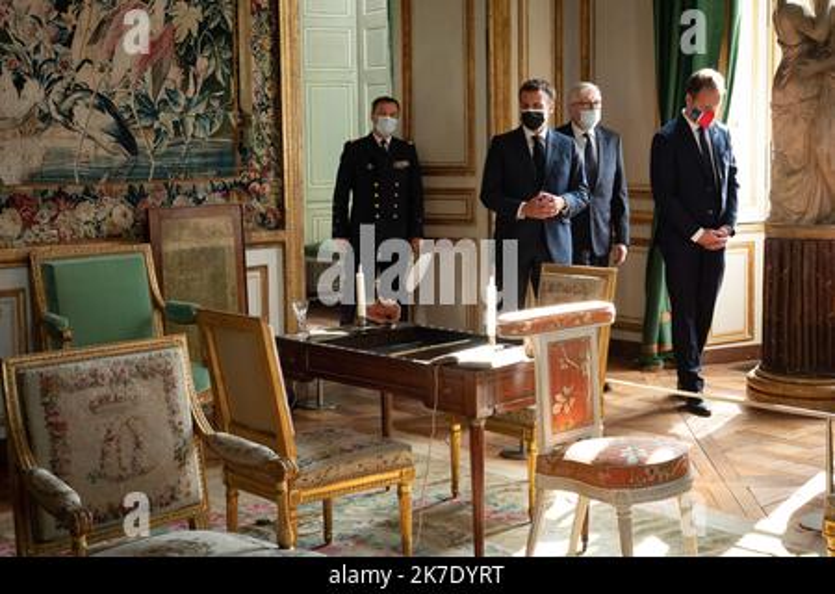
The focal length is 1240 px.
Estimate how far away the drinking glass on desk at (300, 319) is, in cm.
412.5
